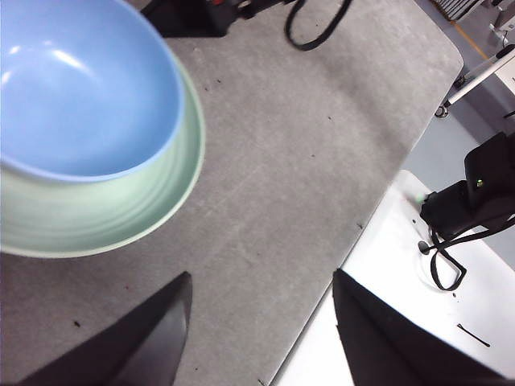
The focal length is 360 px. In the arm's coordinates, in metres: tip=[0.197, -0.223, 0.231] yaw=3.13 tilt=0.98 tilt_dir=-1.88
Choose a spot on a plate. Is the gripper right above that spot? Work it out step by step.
Plate: pixel (52, 219)
Spot straight below the gripper: (156, 362)
Gap right in the image: about -0.091 m
Gap up in the image: about 0.079 m
Image right, in the arm's axes = (cos(yaw), sin(yaw)) = (cos(3.13), sin(3.13)) = (-1.000, 0.012)
Image up, in the arm's axes = (-sin(yaw), cos(yaw)) = (-0.012, -1.000)
Move = gap right * image right + gap up * image up = -0.091 * (-1.000, 0.012) + 0.079 * (-0.012, -1.000) = (0.090, -0.080) m
Goal = tip + move = (0.197, -0.223) + (0.090, -0.080) = (0.287, -0.303) m
Distance to move = sqrt(0.090^2 + (-0.080)^2) = 0.120 m
Lined up (within 0.02 m)? 0.120 >= 0.02, so no
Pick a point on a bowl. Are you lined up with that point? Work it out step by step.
Bowl: pixel (93, 94)
Spot straight below the gripper: (156, 362)
Gap right in the image: about -0.088 m
Gap up in the image: about 0.172 m
Image right, in the arm's axes = (cos(yaw), sin(yaw)) = (cos(3.13), sin(3.13)) = (-1.000, 0.012)
Image up, in the arm's axes = (-sin(yaw), cos(yaw)) = (-0.012, -1.000)
Move = gap right * image right + gap up * image up = -0.088 * (-1.000, 0.012) + 0.172 * (-0.012, -1.000) = (0.086, -0.173) m
Goal = tip + move = (0.197, -0.223) + (0.086, -0.173) = (0.283, -0.396) m
Distance to move = sqrt(0.086^2 + (-0.173)^2) = 0.193 m
Lined up (within 0.02 m)? 0.193 >= 0.02, so no
